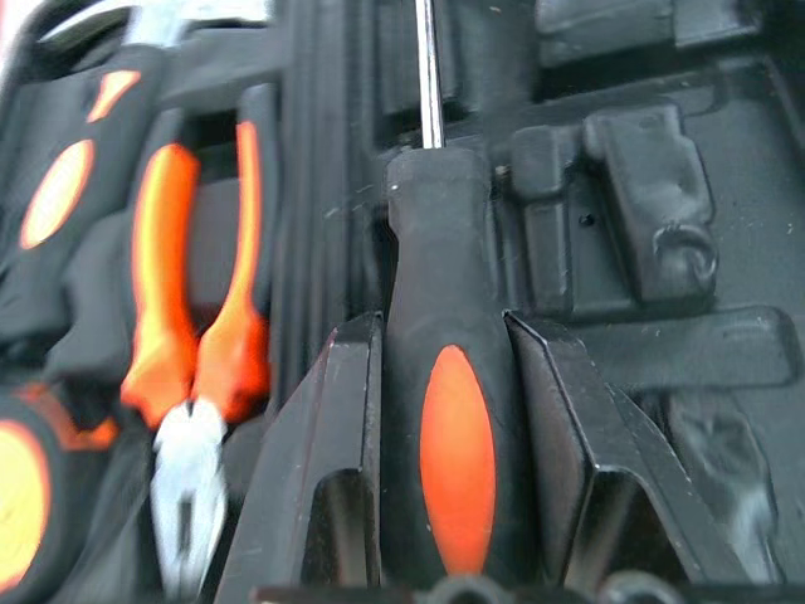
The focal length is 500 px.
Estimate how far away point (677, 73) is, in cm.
11.8
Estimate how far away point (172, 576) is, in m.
0.100
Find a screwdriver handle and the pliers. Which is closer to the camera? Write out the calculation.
Screwdriver handle: pixel (455, 441), depth: about 6.9 cm
Pliers: pixel (161, 290), depth: about 12.5 cm
Comparison: 6.9 < 12.5
Answer: screwdriver handle
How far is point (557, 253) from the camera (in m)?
0.108
